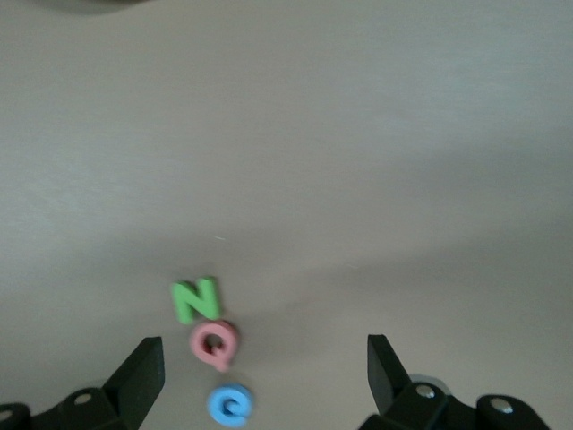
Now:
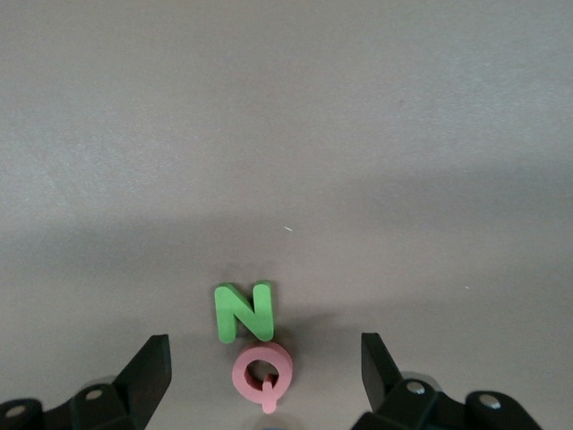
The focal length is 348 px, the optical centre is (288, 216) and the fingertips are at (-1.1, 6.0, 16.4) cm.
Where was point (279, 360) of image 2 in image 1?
[225, 332]
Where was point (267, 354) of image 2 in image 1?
[215, 328]
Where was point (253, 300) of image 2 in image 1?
[201, 291]
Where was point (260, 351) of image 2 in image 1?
[209, 327]
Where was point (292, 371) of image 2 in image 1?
[237, 339]
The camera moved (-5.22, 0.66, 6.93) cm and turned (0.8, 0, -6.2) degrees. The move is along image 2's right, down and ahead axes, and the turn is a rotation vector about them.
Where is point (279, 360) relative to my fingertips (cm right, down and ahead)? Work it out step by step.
Same point in image 1: (225, 332)
Lens distortion: small
With the camera's turn undone = (225, 332) rotated by (-0.8, 0, 6.2) degrees = (212, 330)
Parallax in x = 212 − 279 = -67 px
Pixels from centre = 212 − 288 = -76 px
Depth = (focal length × move right − pixels from centre × move ahead) ÷ parallax = (348 × (-5.22) − (-76) × 6.93) ÷ (-67) = (-1816.56 − (-526.68)) ÷ (-67) = -1289.88 ÷ (-67) = 19.3 cm
Right of the camera = (x − centre x) × depth ÷ focal length = (279 − 288) × 19.3 ÷ 348 = -0.5 cm
Down from the camera = (y − centre y) × depth ÷ focal length = (360 − 216) × 19.3 ÷ 348 = 8.0 cm
Offset = (right, down, depth) − fingertips = (-0.5, 8.0, 19.3) − (-1.1, 6.0, 16.4) = (0.6, 2.0, 2.9) cm
Between the fingers? no
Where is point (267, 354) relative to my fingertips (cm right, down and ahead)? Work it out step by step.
Same point in image 1: (215, 328)
Lens distortion: small
With the camera's turn undone = (215, 328) rotated by (-0.8, 0, 6.2) degrees = (203, 325)
Parallax in x = 203 − 267 = -64 px
Pixels from centre = 203 − 288 = -85 px
Depth = (focal length × move right − pixels from centre × move ahead) ÷ parallax = (348 × (-5.22) − (-85) × 6.93) ÷ (-64) = (-1816.56 − (-589.05)) ÷ (-64) = -1227.51 ÷ (-64) = 19.2 cm
Right of the camera = (x − centre x) × depth ÷ focal length = (267 − 288) × 19.2 ÷ 348 = -1.2 cm
Down from the camera = (y − centre y) × depth ÷ focal length = (354 − 216) × 19.2 ÷ 348 = 7.6 cm
Offset = (right, down, depth) − fingertips = (-1.2, 7.6, 19.2) − (-1.1, 6.0, 16.4) = (-0.1, 1.6, 2.8) cm
Between the fingers? no
